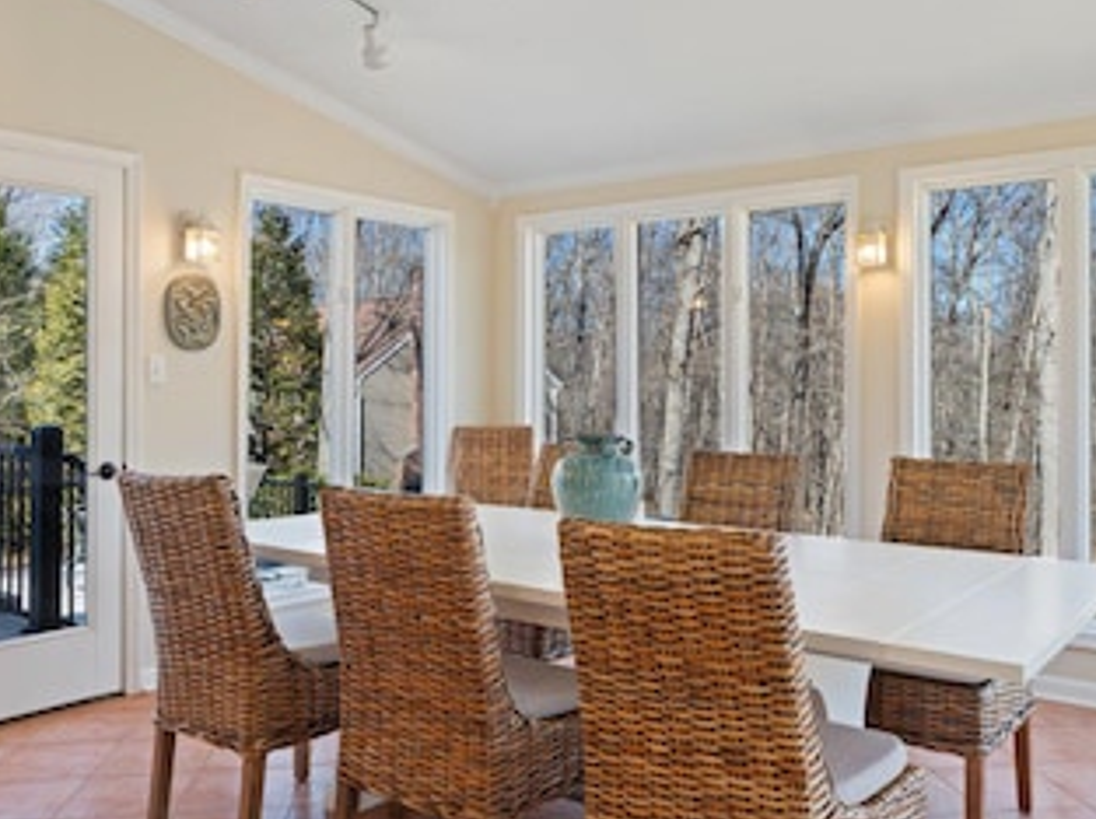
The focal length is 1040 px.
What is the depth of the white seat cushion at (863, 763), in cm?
199.9
